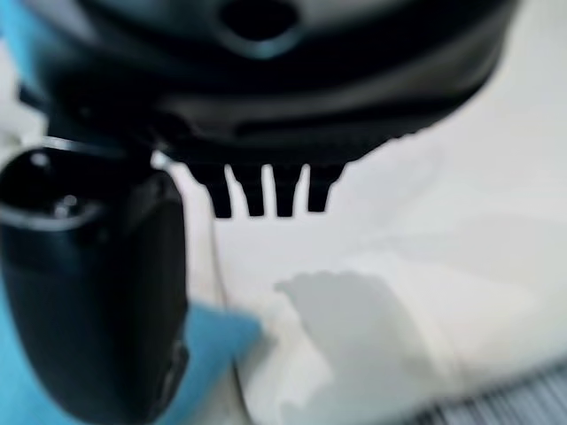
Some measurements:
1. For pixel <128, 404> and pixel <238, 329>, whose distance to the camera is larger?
pixel <238, 329>
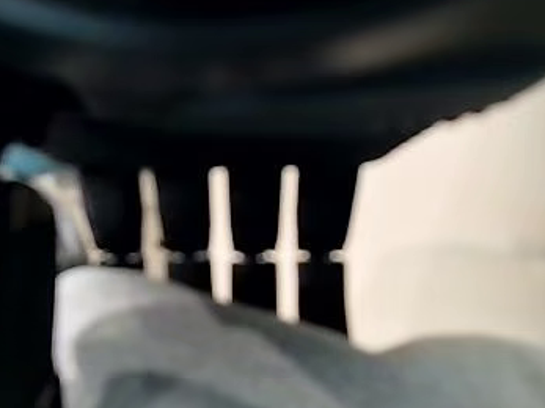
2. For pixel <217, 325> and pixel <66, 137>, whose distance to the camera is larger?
pixel <217, 325>
